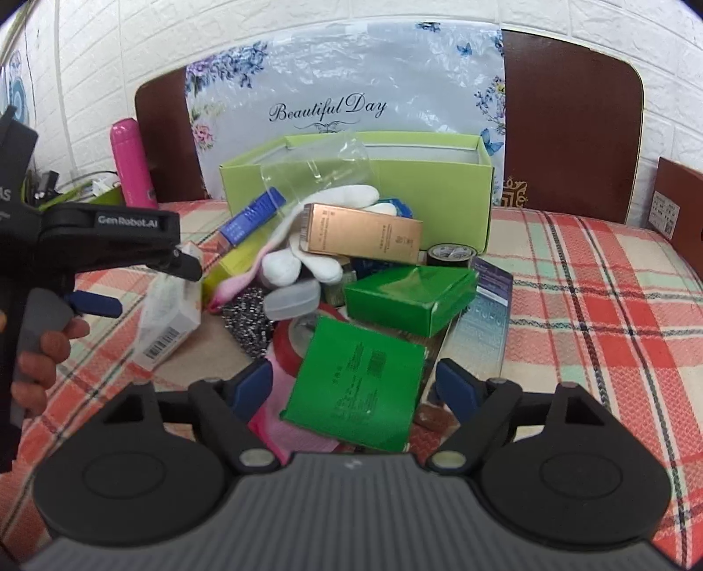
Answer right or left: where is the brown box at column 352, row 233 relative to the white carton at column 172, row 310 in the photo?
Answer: right
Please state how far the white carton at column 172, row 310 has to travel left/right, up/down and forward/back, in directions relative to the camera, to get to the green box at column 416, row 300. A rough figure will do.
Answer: 16 centimeters to the right, 1 centimeter up, 4 centimeters back
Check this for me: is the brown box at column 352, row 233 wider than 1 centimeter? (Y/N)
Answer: Y
